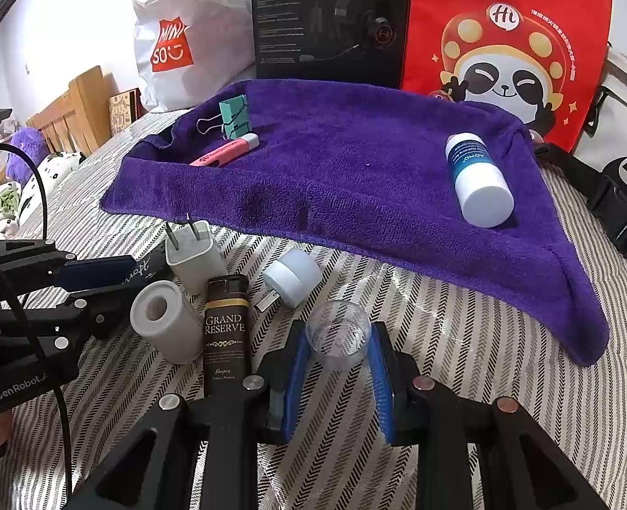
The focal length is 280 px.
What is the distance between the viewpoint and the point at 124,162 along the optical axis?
0.630ft

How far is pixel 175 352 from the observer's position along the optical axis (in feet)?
0.359

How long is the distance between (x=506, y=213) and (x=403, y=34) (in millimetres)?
244

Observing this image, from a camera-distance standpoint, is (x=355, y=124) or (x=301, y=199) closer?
(x=301, y=199)

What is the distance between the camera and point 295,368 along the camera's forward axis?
8.7cm

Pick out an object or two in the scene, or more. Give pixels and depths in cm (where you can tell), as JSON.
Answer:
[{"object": "small clear plastic cup", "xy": [338, 335]}, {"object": "dark Grand Reserve bottle", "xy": [224, 328], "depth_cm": 12.1}, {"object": "white USB night light", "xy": [291, 281], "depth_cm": 12.3}]

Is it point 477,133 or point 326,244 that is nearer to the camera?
point 326,244

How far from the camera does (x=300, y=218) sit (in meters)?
0.150

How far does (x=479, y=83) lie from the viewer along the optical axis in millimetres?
217

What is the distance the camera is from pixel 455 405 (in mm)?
62

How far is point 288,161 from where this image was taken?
217 millimetres

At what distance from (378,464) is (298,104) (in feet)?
1.087

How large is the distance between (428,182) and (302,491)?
207 millimetres

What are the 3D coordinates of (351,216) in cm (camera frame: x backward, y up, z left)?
(-13.4, 1.9, -1.8)

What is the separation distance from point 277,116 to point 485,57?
0.790 ft

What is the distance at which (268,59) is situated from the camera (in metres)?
0.319

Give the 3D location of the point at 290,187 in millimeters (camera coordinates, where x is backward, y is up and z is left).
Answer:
(-140, 34, 12)

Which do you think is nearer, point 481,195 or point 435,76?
point 481,195
